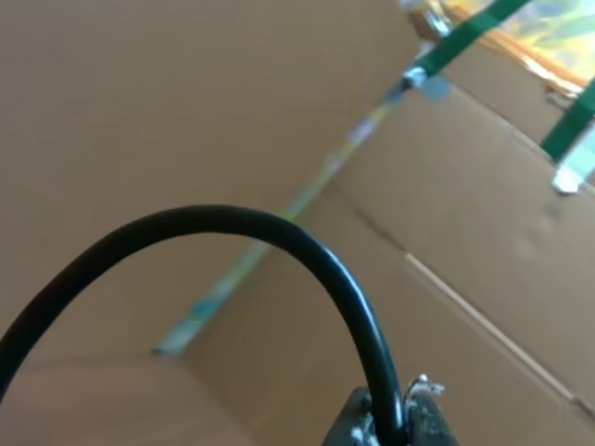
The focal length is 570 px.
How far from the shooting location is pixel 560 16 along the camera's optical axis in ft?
3.297

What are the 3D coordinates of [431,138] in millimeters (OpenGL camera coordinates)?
(256, 162, -1054)

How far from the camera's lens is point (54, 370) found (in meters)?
0.877

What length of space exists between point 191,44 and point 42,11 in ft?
0.551

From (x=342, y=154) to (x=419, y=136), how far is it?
15.4 centimetres

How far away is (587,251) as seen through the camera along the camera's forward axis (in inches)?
35.74

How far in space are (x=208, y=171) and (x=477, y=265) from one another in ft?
1.592

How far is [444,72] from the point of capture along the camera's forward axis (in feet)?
3.507

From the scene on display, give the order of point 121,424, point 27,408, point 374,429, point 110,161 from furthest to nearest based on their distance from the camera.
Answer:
point 121,424
point 27,408
point 110,161
point 374,429

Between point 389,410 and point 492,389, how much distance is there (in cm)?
93.8

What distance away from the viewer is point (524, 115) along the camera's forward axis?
3.263 feet

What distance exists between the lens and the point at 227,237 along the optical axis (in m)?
1.049

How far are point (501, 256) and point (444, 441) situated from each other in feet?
3.139

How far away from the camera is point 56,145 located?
63.7 centimetres

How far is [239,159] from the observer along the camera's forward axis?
0.884 m

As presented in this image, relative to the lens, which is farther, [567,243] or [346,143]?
[346,143]

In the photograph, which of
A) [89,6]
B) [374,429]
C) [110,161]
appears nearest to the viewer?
[374,429]

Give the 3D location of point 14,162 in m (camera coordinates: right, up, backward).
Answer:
(-0.275, 0.060, -0.619)

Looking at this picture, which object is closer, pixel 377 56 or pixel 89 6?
pixel 89 6

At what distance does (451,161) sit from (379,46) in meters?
0.252

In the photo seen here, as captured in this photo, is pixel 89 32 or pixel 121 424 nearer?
pixel 89 32

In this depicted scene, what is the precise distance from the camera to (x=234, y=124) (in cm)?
81.7

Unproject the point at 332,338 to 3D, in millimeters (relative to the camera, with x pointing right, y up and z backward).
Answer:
(68, -215, -1061)
